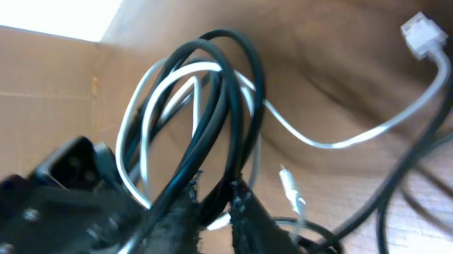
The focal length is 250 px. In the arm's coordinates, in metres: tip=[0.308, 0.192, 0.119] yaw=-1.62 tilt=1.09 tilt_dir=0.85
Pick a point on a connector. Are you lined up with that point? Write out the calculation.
Connector: at (423, 33)
Where the gripper would land if it went straight down: (364, 184)
Offset right in the picture ~ 0.041 m
Offset up in the picture ~ 0.089 m
Picture right, in the arm's axes = (cos(yaw), sin(yaw)) = (cos(-1.62), sin(-1.62)) = (-0.049, -0.999)
Picture up, in the arm's axes = (-sin(yaw), cos(yaw)) = (0.999, -0.049)
Move = offset right * picture right + offset up * picture up = 0.041 * (-0.049, -0.999) + 0.089 * (0.999, -0.049) = (0.087, -0.045) m
Goal = tip + move = (0.308, 0.192) + (0.087, -0.045) = (0.395, 0.147) m
Length of the move = sqrt(0.087**2 + (-0.045)**2) = 0.098 m
Lined up (within 0.02 m)? 0.098 >= 0.02, so no
